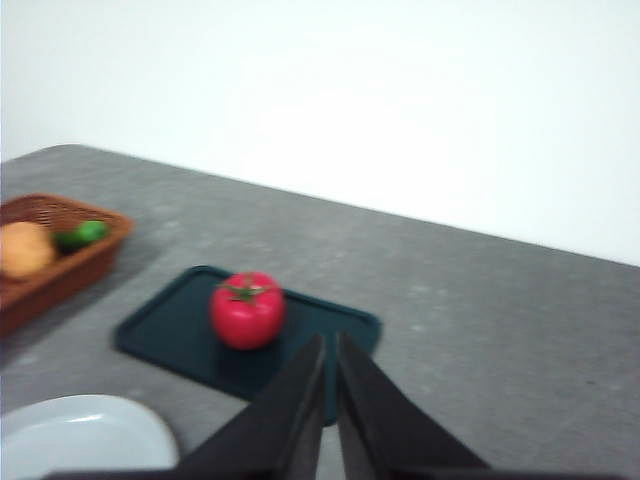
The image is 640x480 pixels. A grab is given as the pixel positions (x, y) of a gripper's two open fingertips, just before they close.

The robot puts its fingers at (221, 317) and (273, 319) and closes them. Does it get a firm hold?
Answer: No

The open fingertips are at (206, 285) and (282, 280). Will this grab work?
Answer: No

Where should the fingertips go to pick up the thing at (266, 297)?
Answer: [[203, 315], [290, 309]]

